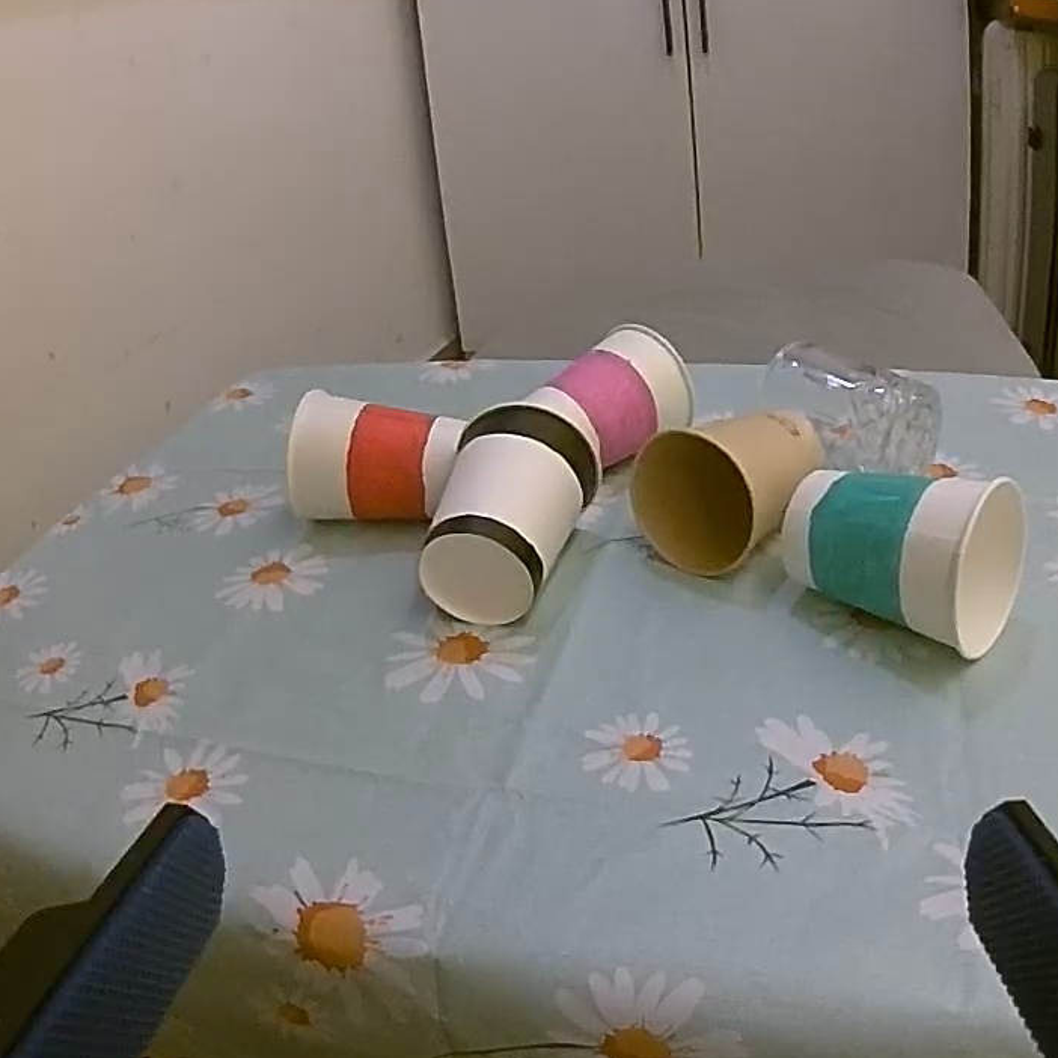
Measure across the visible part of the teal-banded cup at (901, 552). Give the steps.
Real size ≈ 5.8 cm
Edge pixels: (898, 622), (905, 476)
Size in the image = √((905 − 898)² + (622 − 476)²) = 146 px
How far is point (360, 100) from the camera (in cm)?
142.3
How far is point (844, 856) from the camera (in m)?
0.283
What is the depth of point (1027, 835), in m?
0.097
